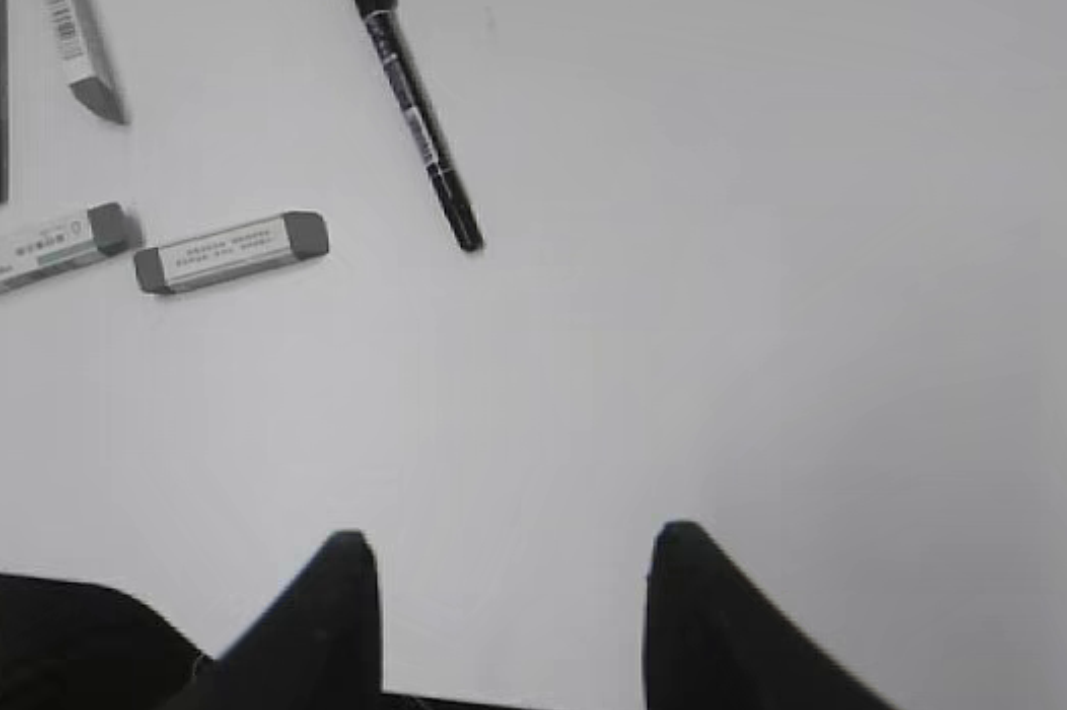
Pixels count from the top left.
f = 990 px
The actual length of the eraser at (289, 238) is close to 0.07 m.
